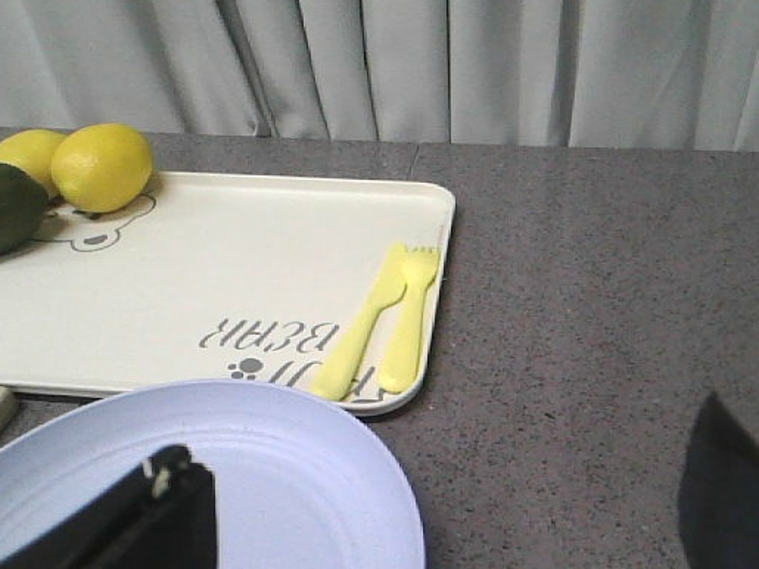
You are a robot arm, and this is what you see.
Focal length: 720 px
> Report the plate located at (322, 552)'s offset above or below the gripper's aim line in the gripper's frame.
Down 15.6 centimeters.
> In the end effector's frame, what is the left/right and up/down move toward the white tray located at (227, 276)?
Left 14.8 centimeters / down 9.9 centimeters.
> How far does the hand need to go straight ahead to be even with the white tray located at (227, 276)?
38.9 centimeters.
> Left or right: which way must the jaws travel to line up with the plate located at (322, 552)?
Left.
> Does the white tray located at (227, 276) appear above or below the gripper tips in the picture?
Above.
